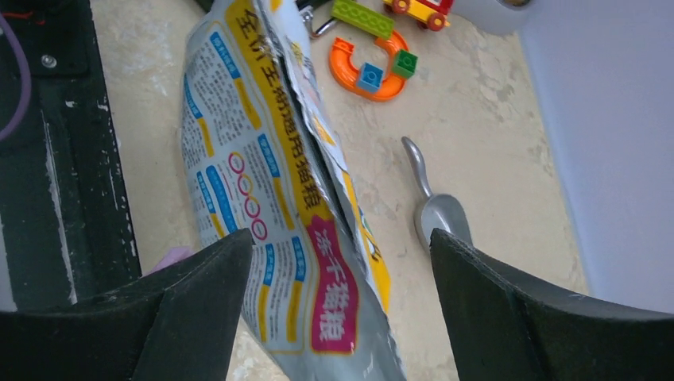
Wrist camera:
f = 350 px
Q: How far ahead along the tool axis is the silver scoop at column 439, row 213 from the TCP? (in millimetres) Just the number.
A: 250
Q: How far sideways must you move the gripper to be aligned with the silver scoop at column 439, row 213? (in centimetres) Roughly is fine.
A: 14 right
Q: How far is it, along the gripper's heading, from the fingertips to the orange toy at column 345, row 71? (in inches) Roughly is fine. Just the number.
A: 16
